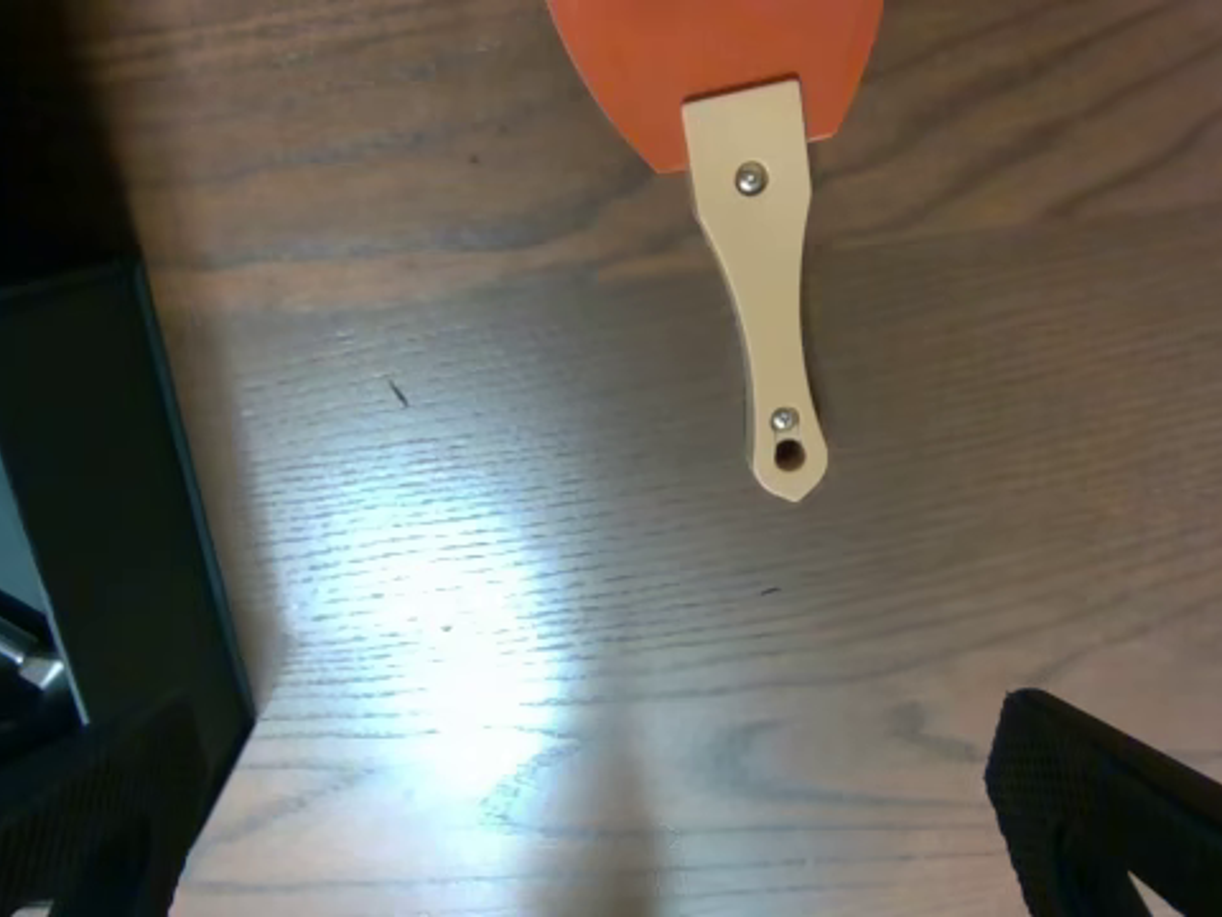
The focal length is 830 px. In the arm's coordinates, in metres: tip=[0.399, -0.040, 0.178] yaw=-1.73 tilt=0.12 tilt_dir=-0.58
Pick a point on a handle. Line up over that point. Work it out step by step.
Handle: at (742, 126)
Going straight down, the gripper lands at: (567, 378)
Error right in the picture ~ 0.049 m
Error up in the picture ~ 0.078 m
Picture right, in the arm's axes = (cos(yaw), sin(yaw)) = (cos(-1.73), sin(-1.73)) = (-0.159, -0.987)
Picture up, in the arm's axes = (-sin(yaw), cos(yaw)) = (0.987, -0.159)
Move = error right * picture right + error up * picture up = 0.049 * (-0.159, -0.987) + 0.078 * (0.987, -0.159) = (0.069, -0.061) m
New position = tip + move = (0.399, -0.040) + (0.069, -0.061) = (0.468, -0.101) m
Distance to move = sqrt(0.069**2 + (-0.061)**2) = 0.092 m
Lined up before moving (within 0.02 m)? 0.092 >= 0.02, so no
